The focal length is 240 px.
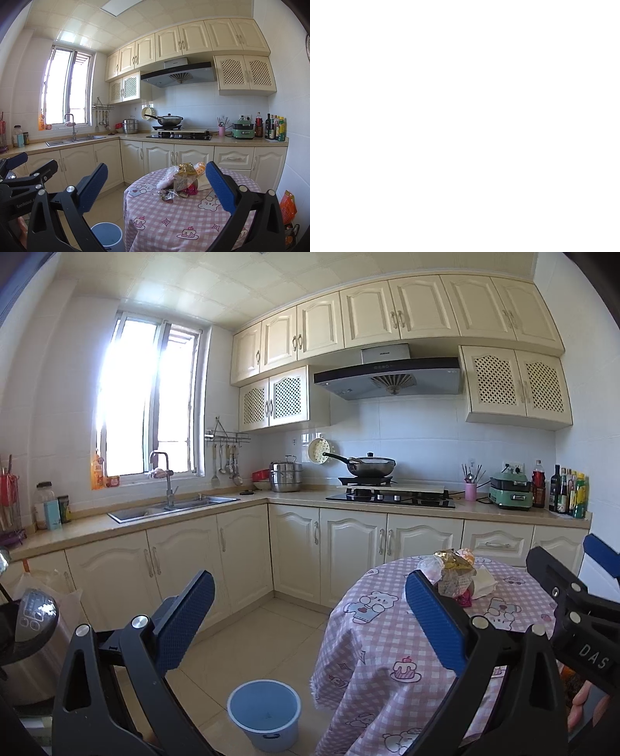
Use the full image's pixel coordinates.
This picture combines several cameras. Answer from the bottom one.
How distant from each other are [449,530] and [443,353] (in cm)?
112.0

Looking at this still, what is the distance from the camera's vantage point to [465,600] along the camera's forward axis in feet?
1.290

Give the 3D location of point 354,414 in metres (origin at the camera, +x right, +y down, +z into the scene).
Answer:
(0.349, -0.716, 1.780)

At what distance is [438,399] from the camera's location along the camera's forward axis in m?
1.410

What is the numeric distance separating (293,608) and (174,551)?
939 mm

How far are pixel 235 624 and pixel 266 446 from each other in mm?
1615

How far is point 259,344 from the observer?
5.423 ft

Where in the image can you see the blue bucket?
(264, 713)

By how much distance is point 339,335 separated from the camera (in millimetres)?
1290

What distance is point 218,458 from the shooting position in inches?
74.20

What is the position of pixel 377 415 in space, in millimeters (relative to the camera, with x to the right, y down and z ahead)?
(512, -682, 1682)

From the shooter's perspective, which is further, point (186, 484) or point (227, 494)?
point (227, 494)

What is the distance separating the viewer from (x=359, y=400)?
1734 millimetres

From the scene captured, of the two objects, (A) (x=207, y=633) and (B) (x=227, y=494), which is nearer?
(A) (x=207, y=633)

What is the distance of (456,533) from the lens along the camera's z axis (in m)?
1.004

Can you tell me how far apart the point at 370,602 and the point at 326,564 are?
981 millimetres

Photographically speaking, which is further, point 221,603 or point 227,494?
point 227,494

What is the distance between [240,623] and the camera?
1381mm
